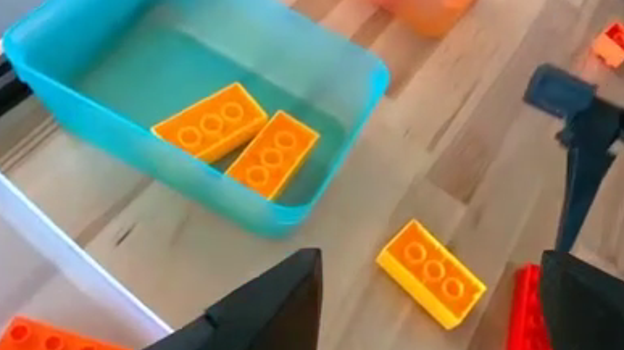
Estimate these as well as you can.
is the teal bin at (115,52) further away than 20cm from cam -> Yes.
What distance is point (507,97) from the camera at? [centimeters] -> 43.0cm.
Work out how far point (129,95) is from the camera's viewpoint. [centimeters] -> 36.9cm.
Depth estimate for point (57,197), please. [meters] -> 0.329m.
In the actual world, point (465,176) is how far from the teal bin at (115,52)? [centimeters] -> 26.2cm.
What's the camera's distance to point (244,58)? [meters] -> 0.396m.
